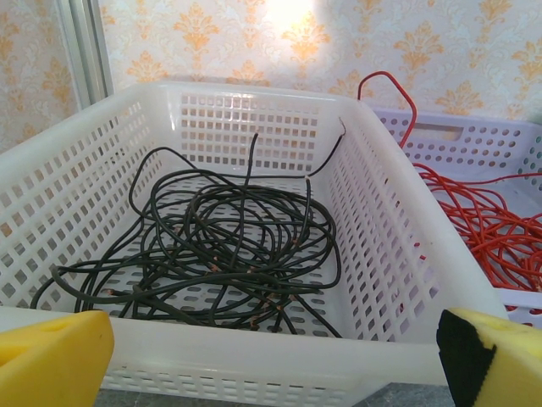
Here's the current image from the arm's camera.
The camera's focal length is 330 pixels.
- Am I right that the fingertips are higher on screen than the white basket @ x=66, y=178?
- No
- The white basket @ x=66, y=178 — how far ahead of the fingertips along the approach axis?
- 15.7 cm
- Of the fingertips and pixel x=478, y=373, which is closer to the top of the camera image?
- The fingertips
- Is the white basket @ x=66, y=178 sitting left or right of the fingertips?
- Left
